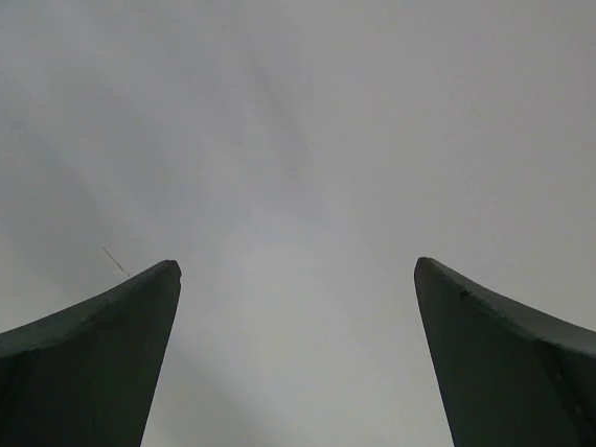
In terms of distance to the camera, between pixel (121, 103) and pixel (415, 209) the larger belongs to pixel (415, 209).
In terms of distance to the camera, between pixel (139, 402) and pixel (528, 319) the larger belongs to pixel (139, 402).
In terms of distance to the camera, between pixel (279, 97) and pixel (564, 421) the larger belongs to pixel (279, 97).
